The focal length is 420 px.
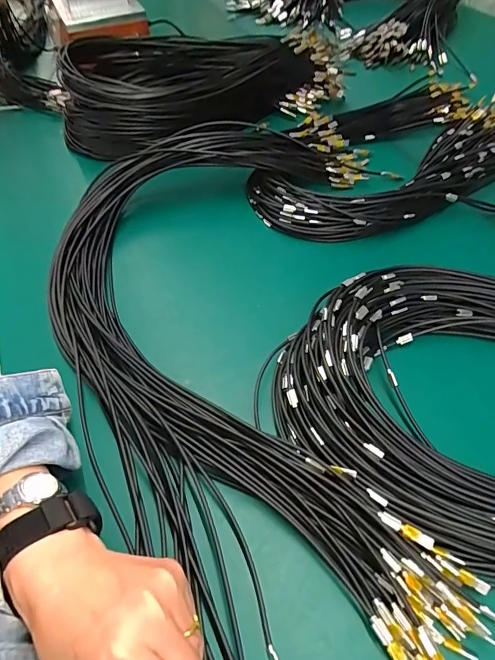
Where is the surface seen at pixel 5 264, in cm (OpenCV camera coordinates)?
(-61.4, -16.6, 105.5)

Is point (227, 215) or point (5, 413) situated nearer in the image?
point (5, 413)

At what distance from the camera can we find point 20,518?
259 millimetres

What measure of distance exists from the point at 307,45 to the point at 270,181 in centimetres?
31.7

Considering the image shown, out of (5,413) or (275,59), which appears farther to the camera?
(275,59)

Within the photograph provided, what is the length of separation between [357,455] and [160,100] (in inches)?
23.24

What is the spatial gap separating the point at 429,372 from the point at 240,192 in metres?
0.363

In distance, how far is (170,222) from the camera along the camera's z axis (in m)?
0.599

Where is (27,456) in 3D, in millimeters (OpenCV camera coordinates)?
(-155, 89, 292)

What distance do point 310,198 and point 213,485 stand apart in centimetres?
39.1

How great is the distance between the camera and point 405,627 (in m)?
0.283

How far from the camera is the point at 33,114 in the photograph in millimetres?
753

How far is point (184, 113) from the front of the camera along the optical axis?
2.124 ft

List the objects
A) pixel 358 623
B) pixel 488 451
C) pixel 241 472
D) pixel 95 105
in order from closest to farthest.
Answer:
pixel 358 623 → pixel 241 472 → pixel 488 451 → pixel 95 105

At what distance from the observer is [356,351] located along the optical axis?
0.390 m

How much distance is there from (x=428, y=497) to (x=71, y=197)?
803mm

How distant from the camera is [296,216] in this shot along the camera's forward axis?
1.784 feet

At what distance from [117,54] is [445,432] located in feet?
2.491

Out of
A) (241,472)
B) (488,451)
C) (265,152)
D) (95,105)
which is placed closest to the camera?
(241,472)

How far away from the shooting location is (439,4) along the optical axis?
0.898 metres

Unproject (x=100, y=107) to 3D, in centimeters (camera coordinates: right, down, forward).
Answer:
(-22.3, -33.7, 63.1)

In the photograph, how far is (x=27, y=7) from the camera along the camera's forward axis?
118.4 cm
